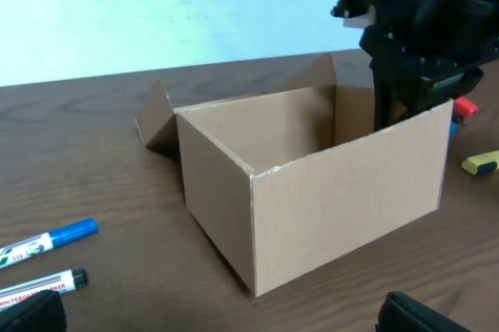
Prompt: The yellow highlighter: how far in front of the fingers, along the direction the hand points? Round it.
Response: 31 centimetres

Prompt: Do we move right or left to line up with the yellow highlighter?
Response: Right

